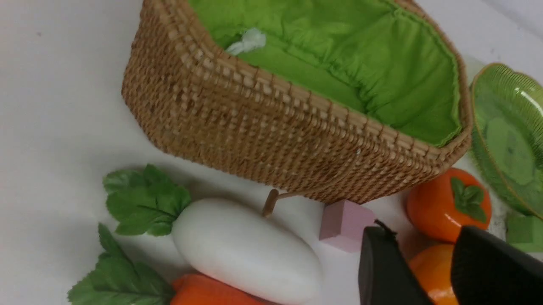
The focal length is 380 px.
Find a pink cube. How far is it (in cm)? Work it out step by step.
Position in the image: (348, 217)
Edge pixels: (335, 247), (354, 203)
Span in pixels = sqrt((354 - 335)^2 + (247 - 203)^2) = 48 px
Real span: about 4.5 cm
Distance = focal length * real span / span in pixels = 380 * 4.5 / 48 = 35.6 cm
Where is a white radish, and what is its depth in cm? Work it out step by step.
Position in the image: (244, 251)
Edge pixels: (177, 219), (320, 283)
Span in pixels = sqrt((320 - 177)^2 + (283 - 219)^2) = 157 px
Real span: about 12.2 cm
Distance = focal length * real span / span in pixels = 380 * 12.2 / 157 = 29.5 cm
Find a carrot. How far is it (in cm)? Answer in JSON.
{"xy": [200, 290], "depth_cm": 25.8}
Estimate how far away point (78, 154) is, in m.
0.290
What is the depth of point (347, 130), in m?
0.259
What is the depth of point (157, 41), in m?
0.236
